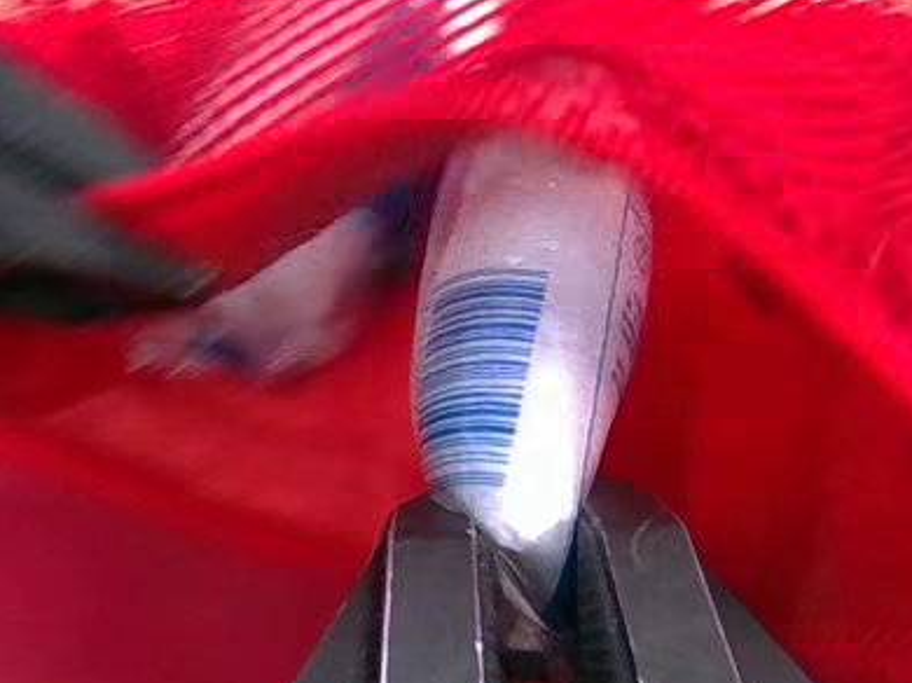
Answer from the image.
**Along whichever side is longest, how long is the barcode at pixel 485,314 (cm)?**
2.1 centimeters

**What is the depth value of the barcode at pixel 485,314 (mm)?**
85 millimeters

